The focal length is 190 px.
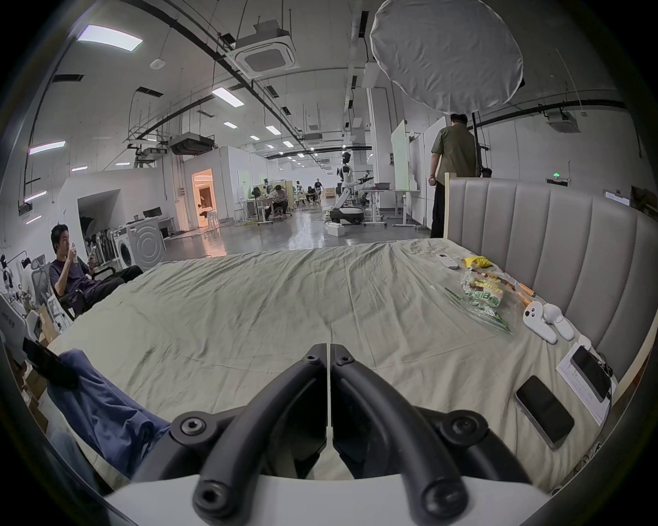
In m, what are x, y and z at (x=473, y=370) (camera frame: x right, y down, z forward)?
(0.265, 0.197, 0.256)

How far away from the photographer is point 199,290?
64.0 centimetres

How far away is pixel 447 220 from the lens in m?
0.95

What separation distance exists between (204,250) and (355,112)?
6.35 m

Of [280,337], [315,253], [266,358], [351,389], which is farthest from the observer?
[315,253]

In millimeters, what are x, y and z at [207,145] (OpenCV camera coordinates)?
(-4290, -4163, 5152)

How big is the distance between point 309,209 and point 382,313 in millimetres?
6268

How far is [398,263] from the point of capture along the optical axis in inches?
28.93

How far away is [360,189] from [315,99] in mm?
4335

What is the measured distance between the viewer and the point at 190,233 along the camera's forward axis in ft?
17.50

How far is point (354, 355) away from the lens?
13.69 inches

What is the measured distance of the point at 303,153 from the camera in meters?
6.19

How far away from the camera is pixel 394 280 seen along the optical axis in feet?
2.01

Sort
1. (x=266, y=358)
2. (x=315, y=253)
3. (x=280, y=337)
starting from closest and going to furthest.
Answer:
(x=266, y=358) → (x=280, y=337) → (x=315, y=253)

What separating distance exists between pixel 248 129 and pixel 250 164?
1.41m

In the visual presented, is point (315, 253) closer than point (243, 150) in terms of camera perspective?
Yes

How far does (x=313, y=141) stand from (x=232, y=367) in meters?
7.57

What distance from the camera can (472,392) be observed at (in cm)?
21.8

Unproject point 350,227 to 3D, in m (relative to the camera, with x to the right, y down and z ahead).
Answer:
(0.427, -0.725, 3.842)

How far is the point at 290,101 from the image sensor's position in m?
5.06

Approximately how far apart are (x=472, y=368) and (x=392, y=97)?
668.4 centimetres

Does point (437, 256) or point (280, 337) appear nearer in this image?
point (280, 337)

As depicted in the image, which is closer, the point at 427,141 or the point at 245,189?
the point at 427,141
